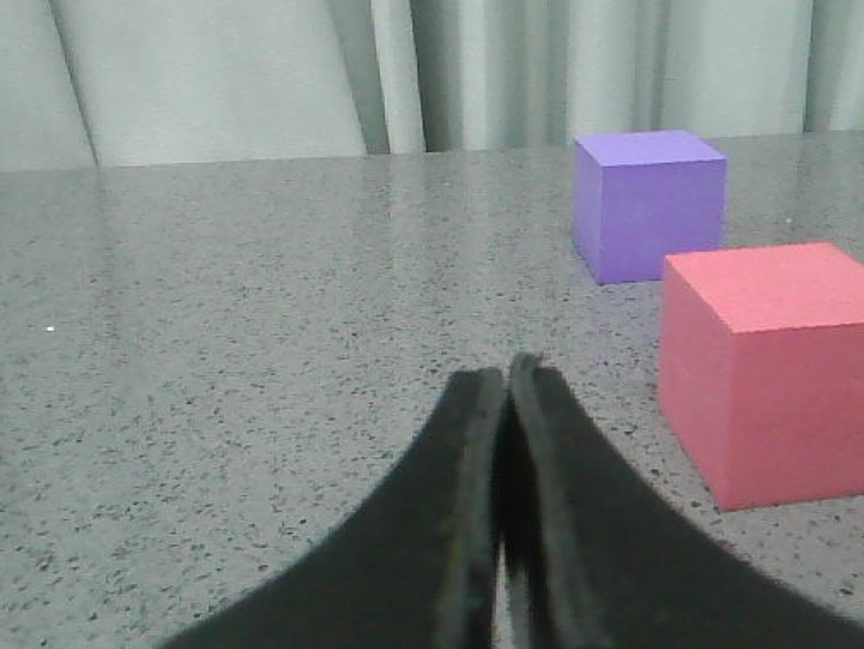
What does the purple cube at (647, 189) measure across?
75 mm.
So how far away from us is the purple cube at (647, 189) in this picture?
391 mm.
